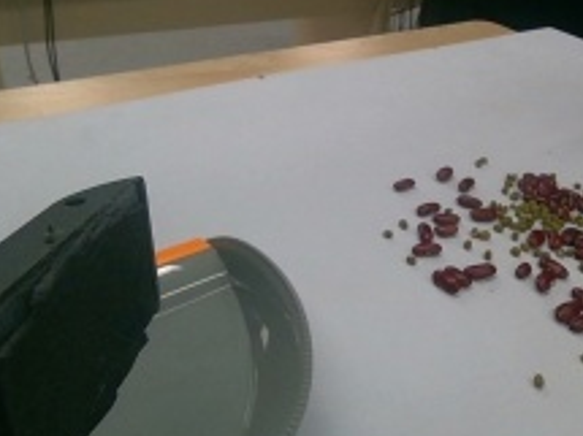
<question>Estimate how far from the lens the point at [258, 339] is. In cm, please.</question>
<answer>Somewhere near 24.2 cm.</answer>
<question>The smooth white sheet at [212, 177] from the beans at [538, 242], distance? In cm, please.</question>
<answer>My estimate is 19.1 cm.</answer>
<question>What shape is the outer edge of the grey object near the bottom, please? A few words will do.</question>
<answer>Rounded, like an arc</answer>
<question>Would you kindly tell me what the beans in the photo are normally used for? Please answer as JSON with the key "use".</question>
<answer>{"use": "cooking and eating"}</answer>
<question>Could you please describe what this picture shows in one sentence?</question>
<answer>Dark red and small green beans are scattered on a white surface, with a black gripper part and a grey, curved-edged object at the lower left.</answer>
